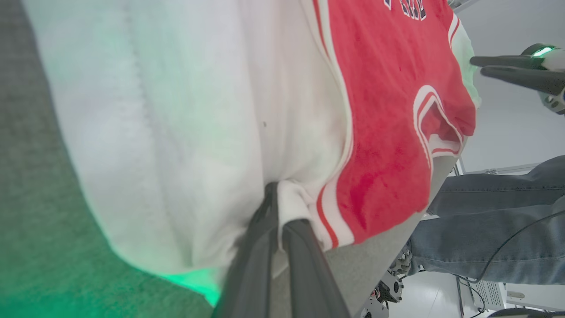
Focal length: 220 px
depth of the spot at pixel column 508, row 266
Around 42.6 centimeters.
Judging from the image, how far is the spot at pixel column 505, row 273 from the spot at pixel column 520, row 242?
Around 7.5 centimeters.
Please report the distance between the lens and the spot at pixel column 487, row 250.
Around 45.1 centimeters.
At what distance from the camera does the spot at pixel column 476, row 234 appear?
Around 46.9 centimeters.
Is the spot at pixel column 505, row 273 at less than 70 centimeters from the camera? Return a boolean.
True
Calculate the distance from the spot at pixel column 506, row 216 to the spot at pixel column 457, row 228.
Around 9.9 centimeters.
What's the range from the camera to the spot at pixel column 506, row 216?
Around 45.0 centimeters.
